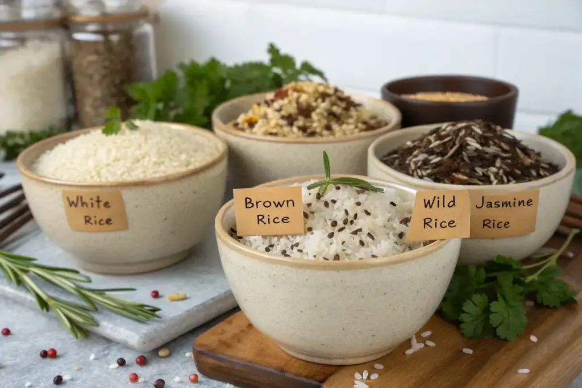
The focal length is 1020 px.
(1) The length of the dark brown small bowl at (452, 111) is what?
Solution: About 97 mm.
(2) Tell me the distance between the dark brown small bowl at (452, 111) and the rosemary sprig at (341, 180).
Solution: About 169 mm.
